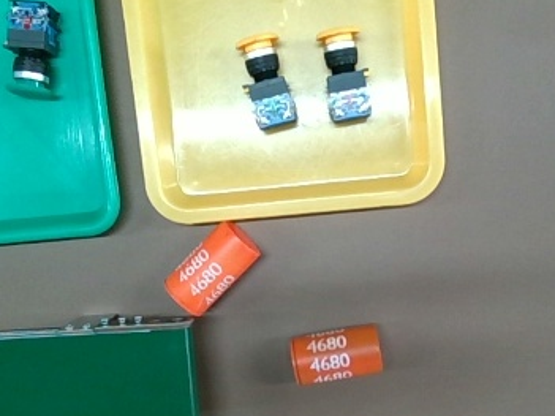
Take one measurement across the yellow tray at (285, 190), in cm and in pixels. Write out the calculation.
Real size: about 26.5 cm
Edge pixels: (129, 55), (435, 34)
Apparent size = sqrt((435 - 129)^2 + (55 - 34)^2) = 307 px
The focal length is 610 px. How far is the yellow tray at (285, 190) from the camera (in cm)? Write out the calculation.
Distance from the camera = focal length * real size / apparent size = 610 * 26.5 / 307 = 52.7 cm
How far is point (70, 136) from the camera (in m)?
0.560
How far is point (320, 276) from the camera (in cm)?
57.5
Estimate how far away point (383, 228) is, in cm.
56.8
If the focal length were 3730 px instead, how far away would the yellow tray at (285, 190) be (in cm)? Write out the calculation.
Distance from the camera = focal length * real size / apparent size = 3730 * 26.5 / 307 = 322.0 cm
